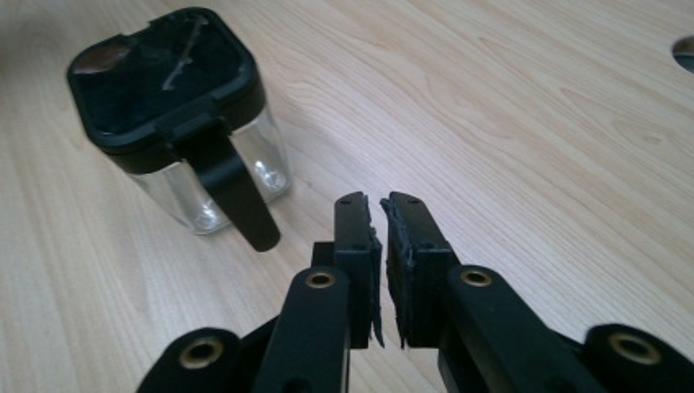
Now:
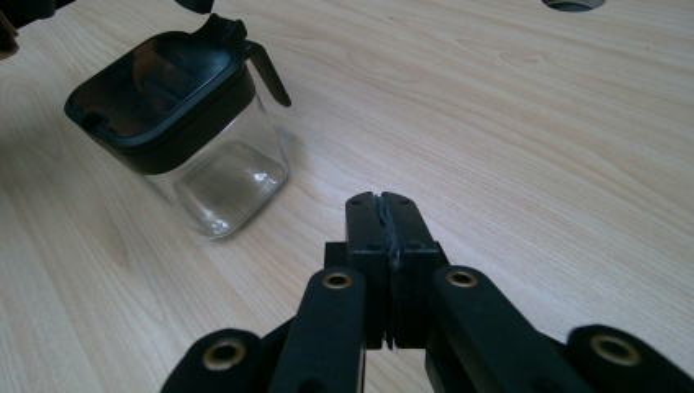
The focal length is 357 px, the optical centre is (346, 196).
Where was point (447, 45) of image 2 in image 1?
[548, 93]
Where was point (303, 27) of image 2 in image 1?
[376, 28]
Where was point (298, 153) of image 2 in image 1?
hidden
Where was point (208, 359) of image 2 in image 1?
on the gripper
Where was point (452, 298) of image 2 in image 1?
on the gripper
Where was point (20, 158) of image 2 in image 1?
[37, 134]
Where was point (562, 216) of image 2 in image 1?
hidden
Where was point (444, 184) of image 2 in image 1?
[528, 292]
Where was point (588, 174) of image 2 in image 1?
out of view
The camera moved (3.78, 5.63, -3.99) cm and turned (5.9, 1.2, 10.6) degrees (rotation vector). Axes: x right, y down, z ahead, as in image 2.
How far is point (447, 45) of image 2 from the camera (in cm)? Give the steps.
Same point in image 1: (548, 93)
Lens distortion: small
Corrected for the turn = (548, 93) rotated by (-5.9, -1.2, -10.6) degrees = (515, 100)
Shift in x = 515 - 447 = 68 px
Pixels from centre = 515 - 346 = 169 px
Depth = (focal length · move right - pixels from centre · move ahead) / shift = (357 · 3.78 - 169 · (-3.99)) / 68 = (1349.46 - (-674.31)) / 68 = 2023.77 / 68 = 29.8 cm
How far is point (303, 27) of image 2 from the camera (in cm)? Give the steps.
Same point in image 1: (376, 28)
Lens distortion: small
Corrected for the turn = (376, 28) rotated by (-5.9, -1.2, -10.6) degrees = (341, 69)
Shift in y = 69 - 27 = 42 px
Pixels from centre = 69 - 196 = -127 px
Depth = (focal length · move down - pixels from centre · move ahead) / shift = (357 · 5.63 - (-127) · (-3.99)) / 42 = (2009.91 - 506.73) / 42 = 1503.18 / 42 = 35.8 cm
